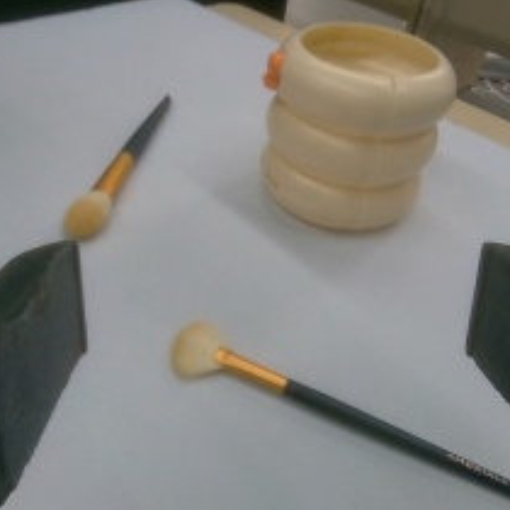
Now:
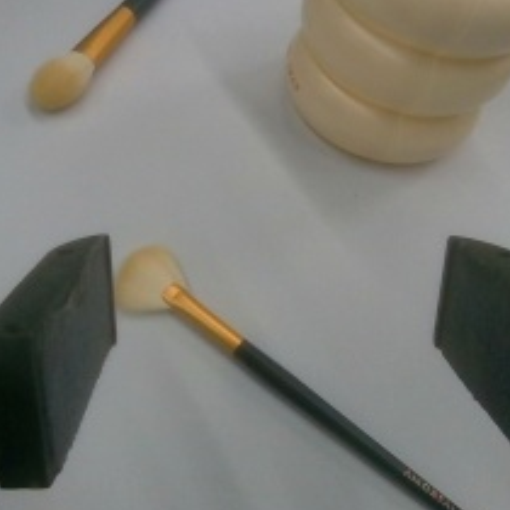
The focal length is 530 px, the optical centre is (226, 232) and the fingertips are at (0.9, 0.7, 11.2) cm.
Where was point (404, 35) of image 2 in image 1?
[350, 128]
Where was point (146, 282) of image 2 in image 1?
[198, 351]
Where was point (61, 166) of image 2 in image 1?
[103, 277]
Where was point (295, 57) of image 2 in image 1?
[269, 163]
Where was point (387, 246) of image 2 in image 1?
[381, 290]
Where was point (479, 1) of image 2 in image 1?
[397, 96]
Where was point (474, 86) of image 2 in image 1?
[411, 156]
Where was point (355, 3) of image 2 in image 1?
[309, 113]
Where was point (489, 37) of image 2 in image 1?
[411, 119]
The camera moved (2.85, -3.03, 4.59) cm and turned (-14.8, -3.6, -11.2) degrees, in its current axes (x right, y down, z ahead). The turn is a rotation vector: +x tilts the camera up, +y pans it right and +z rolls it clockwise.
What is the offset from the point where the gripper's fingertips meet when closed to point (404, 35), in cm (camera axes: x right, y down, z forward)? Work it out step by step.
Match in image 1: (350, 128)
Lens distortion: small
With the camera's turn undone = (350, 128) rotated by (14.8, 3.6, 11.2) degrees = (432, 6)
Disparity in y = 6 − 35 = -29 px
Pixels from centre = 6 − 232 = -226 px
Depth = (focal length × move down − pixels from centre × move ahead) ÷ disparity = (530 × (-3.03) − (-226) × 4.59) ÷ (-29) = (-1605.9 − (-1037.34)) ÷ (-29) = -568.56 ÷ (-29) = 19.6 cm
Right of the camera = (x − centre x) × depth ÷ focal length = (404 − 226) × 19.6 ÷ 530 = 6.6 cm
Down from the camera = (y − centre y) × depth ÷ focal length = (35 − 232) × 19.6 ÷ 530 = -7.3 cm
Offset = (right, down, depth) − fingertips = (6.6, -7.3, 19.6) − (0.9, 0.7, 11.2) = (5.7, -8.0, 8.4) cm
If I closed now, would that point be between the fingertips? no
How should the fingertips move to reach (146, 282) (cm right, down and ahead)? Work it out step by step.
Match in image 1: (198, 351)
Lens distortion: small
With the camera's turn undone = (198, 351) rotated by (14.8, 3.6, 11.2) degrees = (223, 209)
Disparity in x = 223 − 146 = 77 px
Pixels from centre = 223 − 226 = -3 px
Depth = (focal length × move right − pixels from centre × move ahead) ÷ disparity = (530 × 2.85 − (-3) × 4.59) ÷ 77 = (1510.5 − (-13.77)) ÷ 77 = 1524.27 ÷ 77 = 19.8 cm
Right of the camera = (x − centre x) × depth ÷ focal length = (146 − 226) × 19.8 ÷ 530 = -3.0 cm
Down from the camera = (y − centre y) × depth ÷ focal length = (282 − 232) × 19.8 ÷ 530 = 1.9 cm
Offset = (right, down, depth) − fingertips = (-3.0, 1.9, 19.8) − (0.9, 0.7, 11.2) = (-3.9, 1.2, 8.6) cm
If I closed now, would that point be between the fingertips? no
